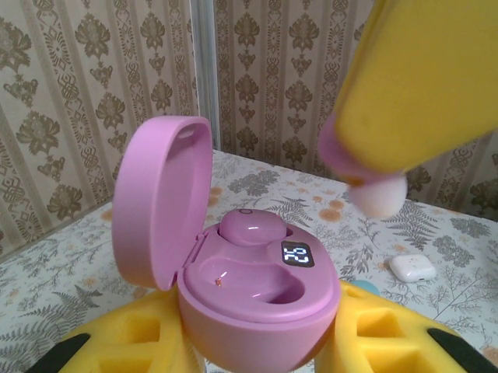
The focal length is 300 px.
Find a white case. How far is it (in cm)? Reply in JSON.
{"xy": [410, 268], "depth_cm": 42.9}
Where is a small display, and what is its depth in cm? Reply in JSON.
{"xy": [296, 252], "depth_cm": 8.4}
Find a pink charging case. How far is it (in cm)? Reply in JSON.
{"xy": [257, 280], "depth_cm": 7.6}
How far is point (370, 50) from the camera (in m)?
0.050
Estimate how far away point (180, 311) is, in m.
0.078
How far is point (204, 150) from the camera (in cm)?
10.0
